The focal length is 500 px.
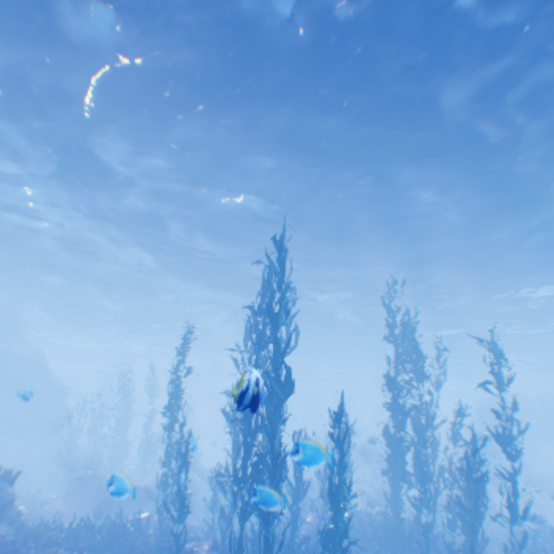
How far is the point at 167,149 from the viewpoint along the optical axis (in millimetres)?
16538

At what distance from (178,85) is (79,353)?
51.2 meters

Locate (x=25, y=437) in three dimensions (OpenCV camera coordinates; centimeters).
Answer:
(-1822, 1176, 3536)

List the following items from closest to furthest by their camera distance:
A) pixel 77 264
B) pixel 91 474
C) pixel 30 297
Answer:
1. pixel 91 474
2. pixel 77 264
3. pixel 30 297

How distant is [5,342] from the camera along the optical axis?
1399 inches

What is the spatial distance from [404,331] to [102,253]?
54.8 feet

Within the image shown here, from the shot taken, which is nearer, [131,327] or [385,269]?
[385,269]

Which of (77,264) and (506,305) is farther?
(506,305)

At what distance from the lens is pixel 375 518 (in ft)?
52.8

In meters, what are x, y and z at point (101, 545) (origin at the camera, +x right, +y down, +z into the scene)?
(-4.86, 7.44, 13.04)

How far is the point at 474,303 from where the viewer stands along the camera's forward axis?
30.2m

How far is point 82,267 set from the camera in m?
28.1

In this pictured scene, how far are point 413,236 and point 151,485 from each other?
1514 centimetres

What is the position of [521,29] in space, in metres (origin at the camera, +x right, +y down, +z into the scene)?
(5.18, -5.12, 11.35)

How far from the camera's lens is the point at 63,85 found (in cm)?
1399

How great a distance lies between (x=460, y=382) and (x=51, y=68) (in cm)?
6015

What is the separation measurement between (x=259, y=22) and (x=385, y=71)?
10.5 ft

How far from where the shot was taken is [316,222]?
68.3ft

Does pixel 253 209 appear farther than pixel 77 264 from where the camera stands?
No

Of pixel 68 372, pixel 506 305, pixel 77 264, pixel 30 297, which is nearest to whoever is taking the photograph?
pixel 77 264

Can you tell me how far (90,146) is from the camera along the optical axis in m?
16.7

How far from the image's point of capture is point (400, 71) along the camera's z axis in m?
12.7

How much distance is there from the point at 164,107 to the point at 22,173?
7198mm
